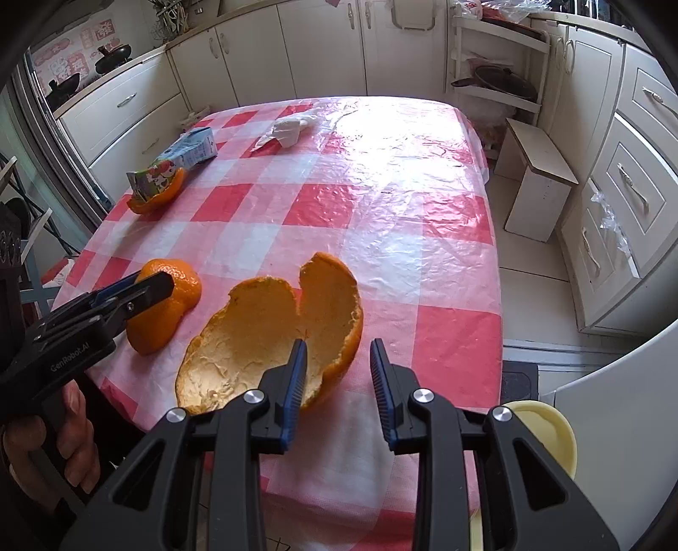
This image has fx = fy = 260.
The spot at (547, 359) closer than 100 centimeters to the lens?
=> Yes
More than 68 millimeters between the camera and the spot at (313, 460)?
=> Yes
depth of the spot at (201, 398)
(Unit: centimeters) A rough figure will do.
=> 11 centimeters
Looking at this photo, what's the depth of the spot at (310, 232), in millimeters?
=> 193 millimeters
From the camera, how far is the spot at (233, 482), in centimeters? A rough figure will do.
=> 4 centimeters
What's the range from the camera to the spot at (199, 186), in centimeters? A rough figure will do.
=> 26 centimeters
